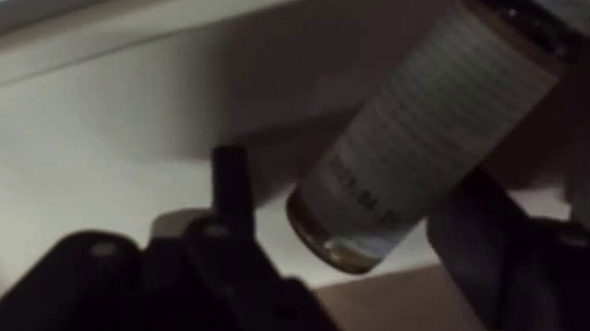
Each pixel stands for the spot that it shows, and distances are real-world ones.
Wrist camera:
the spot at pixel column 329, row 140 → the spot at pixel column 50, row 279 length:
77 mm
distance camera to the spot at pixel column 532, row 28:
137 mm
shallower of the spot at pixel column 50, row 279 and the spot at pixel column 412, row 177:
The spot at pixel column 50, row 279
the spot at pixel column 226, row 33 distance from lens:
152 mm
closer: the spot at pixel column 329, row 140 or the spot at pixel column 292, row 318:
The spot at pixel column 292, row 318
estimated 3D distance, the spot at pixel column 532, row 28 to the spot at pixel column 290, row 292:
69 mm
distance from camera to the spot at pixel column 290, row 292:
103 mm
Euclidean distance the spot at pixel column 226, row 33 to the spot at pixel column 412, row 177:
47 mm
